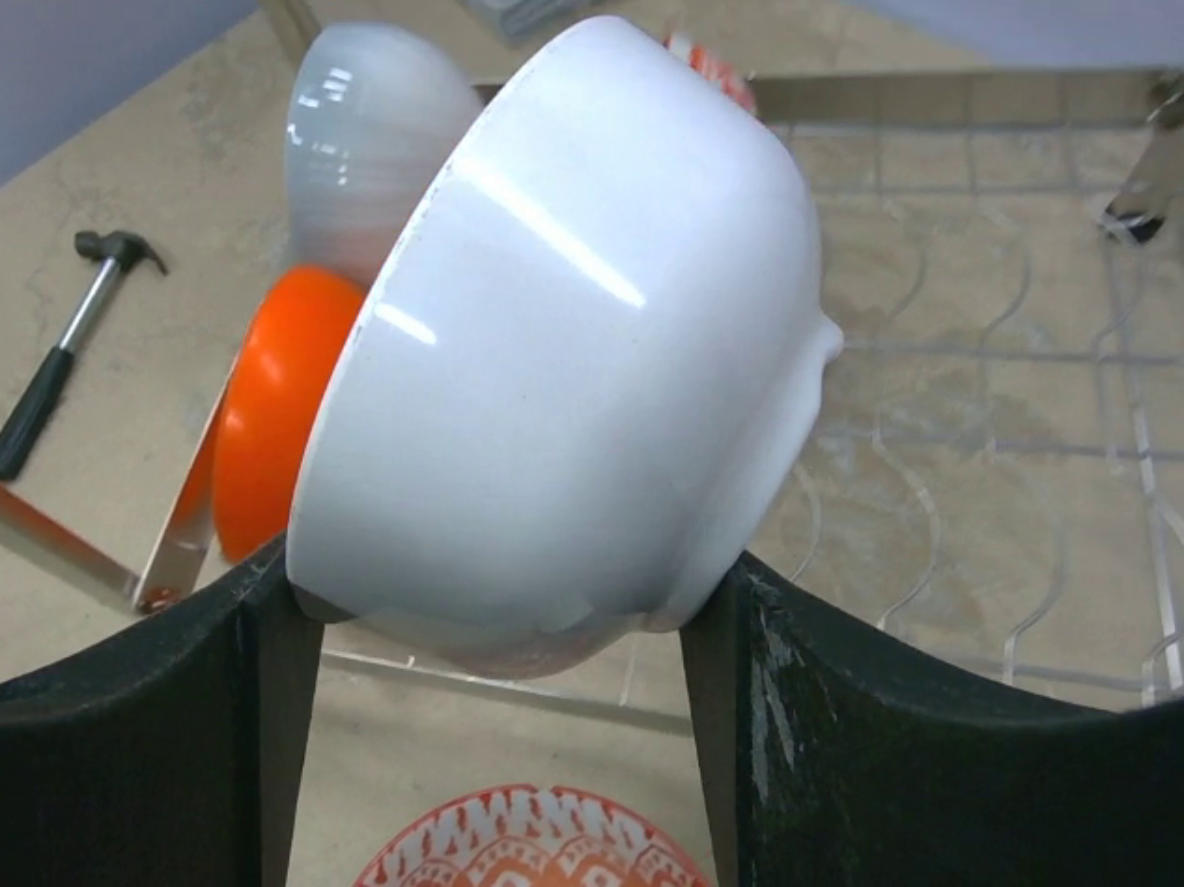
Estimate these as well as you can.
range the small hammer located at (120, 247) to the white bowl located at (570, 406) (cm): 47
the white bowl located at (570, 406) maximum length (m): 0.09
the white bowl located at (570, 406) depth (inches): 4
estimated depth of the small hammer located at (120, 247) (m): 0.48
